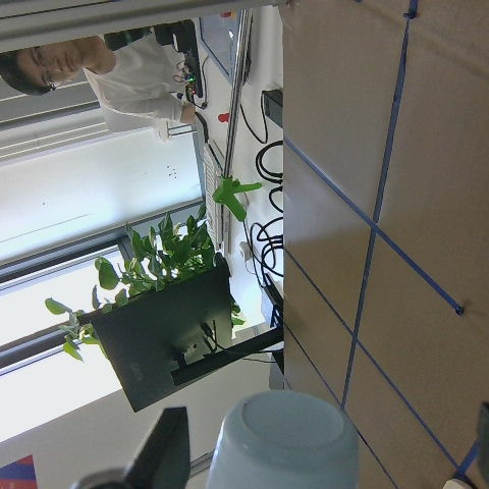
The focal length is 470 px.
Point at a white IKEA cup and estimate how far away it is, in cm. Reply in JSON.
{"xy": [283, 438], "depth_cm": 17.1}
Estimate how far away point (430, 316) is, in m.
0.557
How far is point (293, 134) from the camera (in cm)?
70.8
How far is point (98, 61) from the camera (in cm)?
148.9
